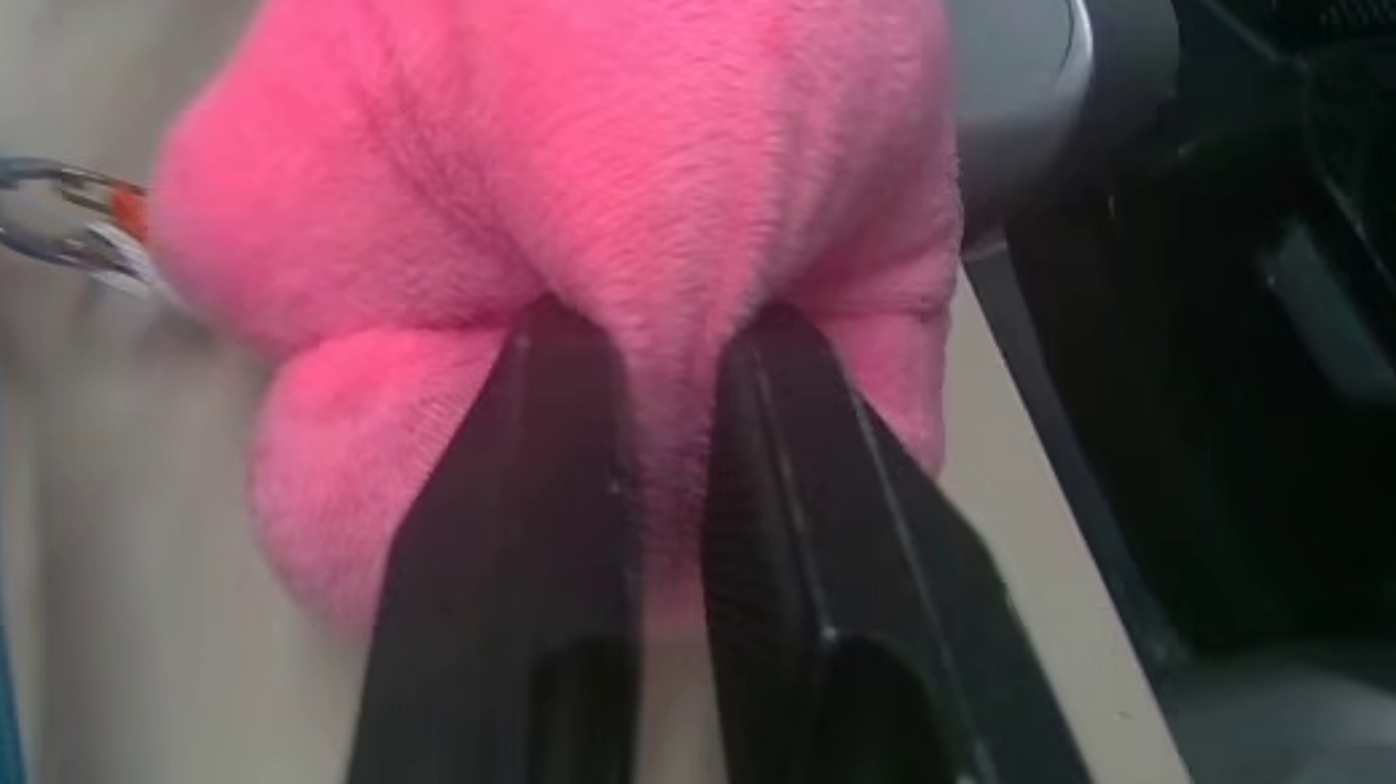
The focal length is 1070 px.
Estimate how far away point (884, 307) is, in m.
0.10
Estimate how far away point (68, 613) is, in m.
0.13
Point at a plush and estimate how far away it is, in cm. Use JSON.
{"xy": [597, 38], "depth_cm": 8.4}
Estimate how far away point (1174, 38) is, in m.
0.33
